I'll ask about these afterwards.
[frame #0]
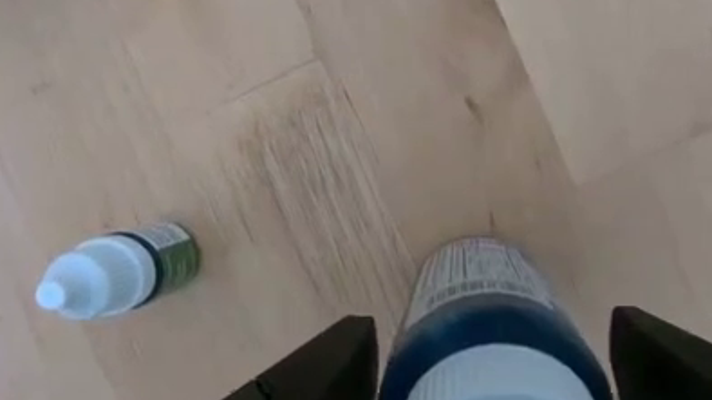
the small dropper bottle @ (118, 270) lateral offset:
left 8 cm
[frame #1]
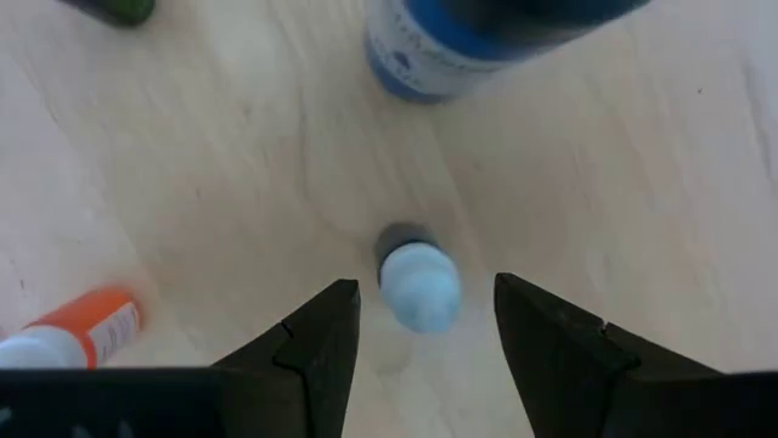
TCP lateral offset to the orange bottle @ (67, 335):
left 9 cm
